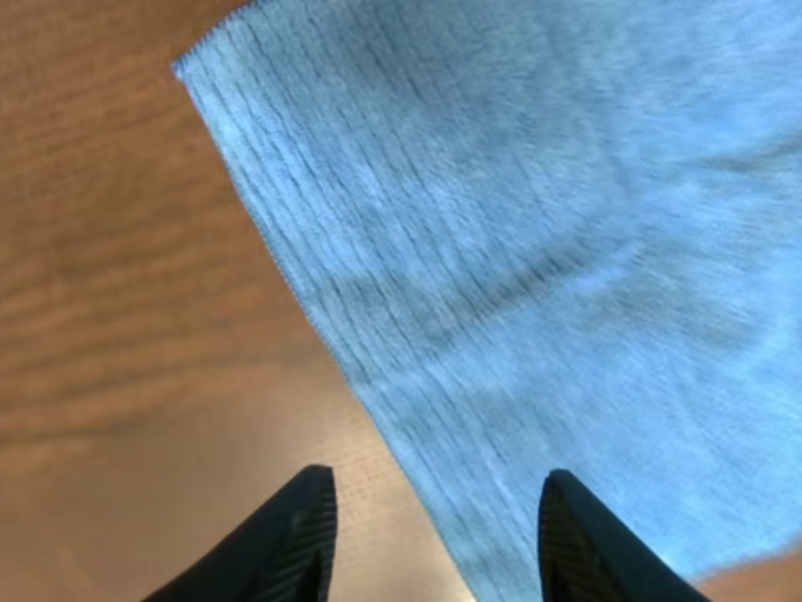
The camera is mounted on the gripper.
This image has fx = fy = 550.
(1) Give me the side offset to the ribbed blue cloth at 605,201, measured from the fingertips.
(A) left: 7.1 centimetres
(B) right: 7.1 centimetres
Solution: B
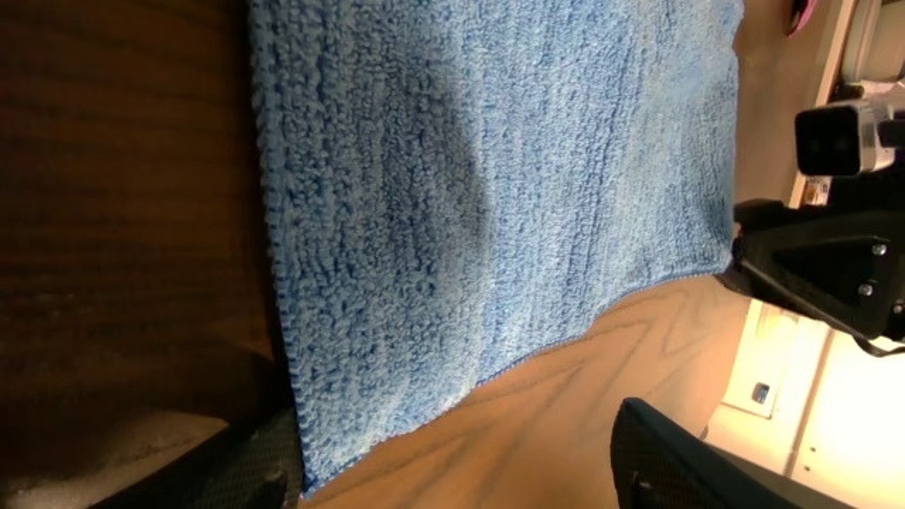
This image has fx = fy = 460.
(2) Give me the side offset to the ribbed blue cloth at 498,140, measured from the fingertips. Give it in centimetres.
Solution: right: 1.2 centimetres
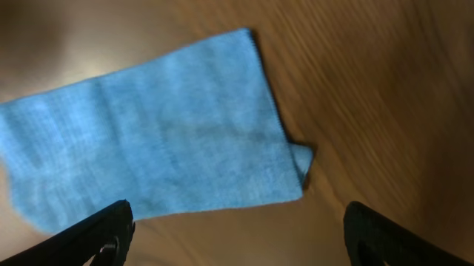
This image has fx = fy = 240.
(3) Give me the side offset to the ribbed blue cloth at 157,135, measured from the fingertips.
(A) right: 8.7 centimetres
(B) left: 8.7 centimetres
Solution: B
